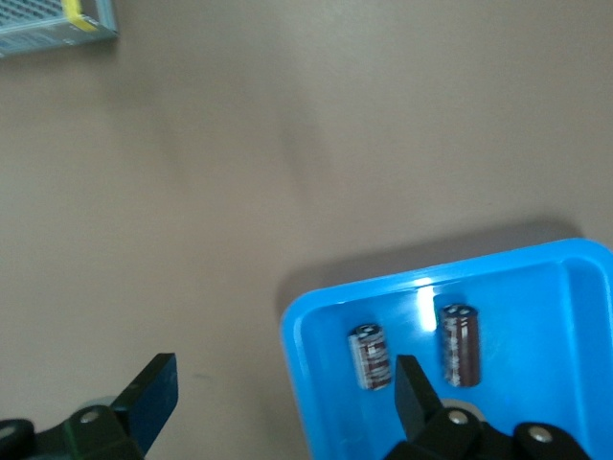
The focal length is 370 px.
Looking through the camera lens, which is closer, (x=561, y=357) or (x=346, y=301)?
(x=346, y=301)

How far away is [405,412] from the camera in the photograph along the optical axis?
0.440 ft

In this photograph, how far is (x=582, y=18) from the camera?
27.7 centimetres

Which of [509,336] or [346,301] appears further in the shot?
[509,336]

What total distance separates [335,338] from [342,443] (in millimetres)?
102

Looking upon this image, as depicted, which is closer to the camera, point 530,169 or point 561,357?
point 530,169

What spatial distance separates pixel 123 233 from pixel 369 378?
0.806 feet

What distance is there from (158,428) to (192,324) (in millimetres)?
210

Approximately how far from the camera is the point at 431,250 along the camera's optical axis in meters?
0.312

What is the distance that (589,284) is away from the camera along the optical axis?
0.289 m

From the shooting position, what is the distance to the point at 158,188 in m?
0.319

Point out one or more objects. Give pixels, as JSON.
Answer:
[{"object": "grey mesh power supply", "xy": [53, 25]}]

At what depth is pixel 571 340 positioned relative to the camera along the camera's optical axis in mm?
315

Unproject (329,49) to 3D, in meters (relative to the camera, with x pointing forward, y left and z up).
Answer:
(0.292, -0.016, 0.146)

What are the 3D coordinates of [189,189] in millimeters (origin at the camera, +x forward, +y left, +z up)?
(318, 103, 38)

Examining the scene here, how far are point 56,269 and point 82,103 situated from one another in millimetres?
151

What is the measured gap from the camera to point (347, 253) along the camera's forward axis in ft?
1.041

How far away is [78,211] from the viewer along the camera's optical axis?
328 millimetres
